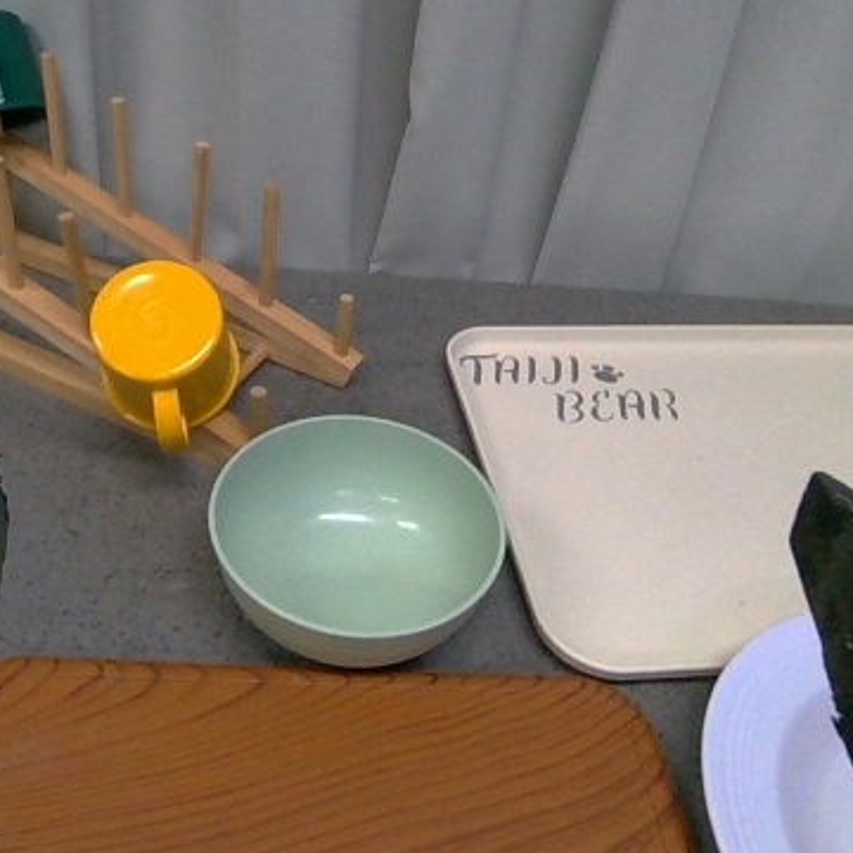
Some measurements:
From the tips of the fingers, how far is it to the plate near (787, 804)?
a: 658 mm
b: 357 mm
=> b
